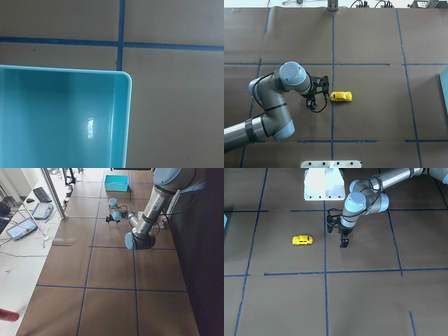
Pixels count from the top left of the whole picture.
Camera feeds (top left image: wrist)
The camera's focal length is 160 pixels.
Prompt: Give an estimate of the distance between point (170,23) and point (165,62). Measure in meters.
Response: Straight line: 0.078 meters.

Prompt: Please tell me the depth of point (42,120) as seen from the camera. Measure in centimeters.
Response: 31.6 centimeters or so.

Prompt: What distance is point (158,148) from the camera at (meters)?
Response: 0.347 meters from the camera.

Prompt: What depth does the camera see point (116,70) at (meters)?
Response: The camera is 0.319 meters from point (116,70).

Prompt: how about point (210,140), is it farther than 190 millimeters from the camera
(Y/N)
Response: Y

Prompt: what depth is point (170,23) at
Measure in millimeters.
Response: It's 317 millimeters away.

